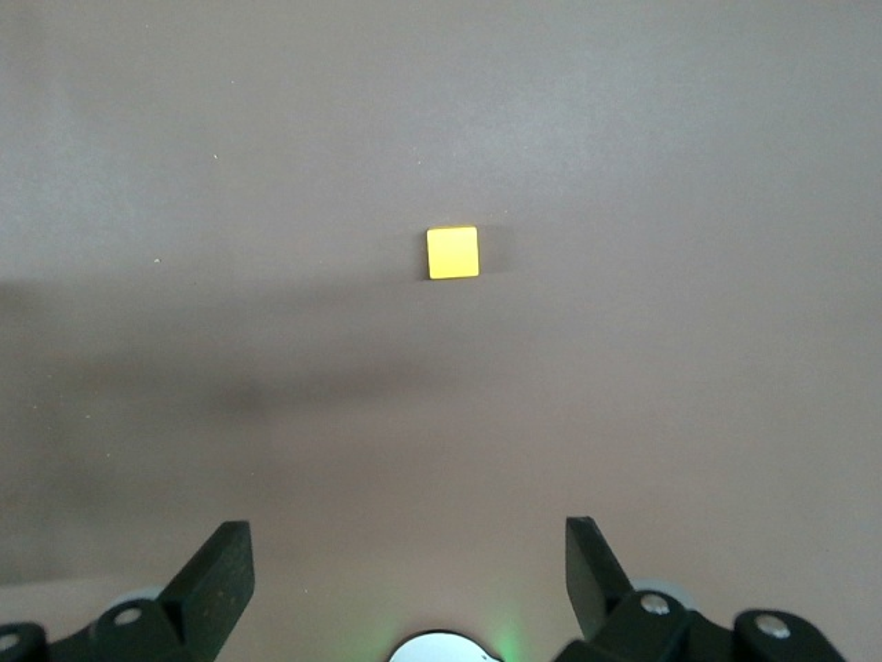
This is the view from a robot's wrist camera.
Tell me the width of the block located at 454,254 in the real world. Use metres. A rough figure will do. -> approximately 0.05 m
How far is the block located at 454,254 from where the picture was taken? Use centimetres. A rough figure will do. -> approximately 56 cm
